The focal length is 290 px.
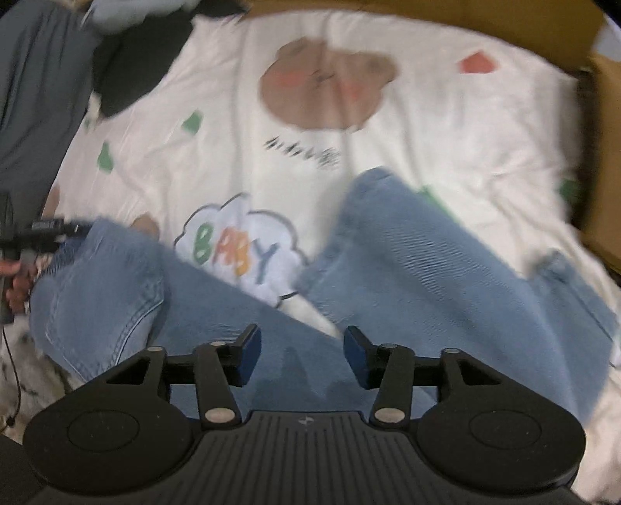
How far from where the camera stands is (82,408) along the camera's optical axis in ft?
0.156

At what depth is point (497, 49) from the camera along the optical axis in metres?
0.328

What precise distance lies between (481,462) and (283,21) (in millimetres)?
644

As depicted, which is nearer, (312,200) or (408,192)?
(408,192)

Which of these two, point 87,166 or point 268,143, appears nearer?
point 268,143

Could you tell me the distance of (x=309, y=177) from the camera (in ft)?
1.106

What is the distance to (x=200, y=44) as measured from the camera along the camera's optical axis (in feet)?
1.374

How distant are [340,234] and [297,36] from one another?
0.404m

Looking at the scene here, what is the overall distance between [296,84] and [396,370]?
16.74 inches

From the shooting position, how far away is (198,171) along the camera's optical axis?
0.370 m

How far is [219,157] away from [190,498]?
0.399 m

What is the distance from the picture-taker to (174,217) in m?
0.361

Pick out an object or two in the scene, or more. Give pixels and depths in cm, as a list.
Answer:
- cream printed bedsheet (446,128): 31.9 cm

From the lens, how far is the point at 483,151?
0.304 metres

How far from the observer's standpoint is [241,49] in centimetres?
41.0

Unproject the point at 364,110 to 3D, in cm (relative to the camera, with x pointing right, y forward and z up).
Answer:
(6.9, 34.4, 20.5)

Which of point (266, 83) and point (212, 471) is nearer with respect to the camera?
point (212, 471)

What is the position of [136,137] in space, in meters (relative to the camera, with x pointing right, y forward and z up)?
(-0.312, 0.409, 0.226)
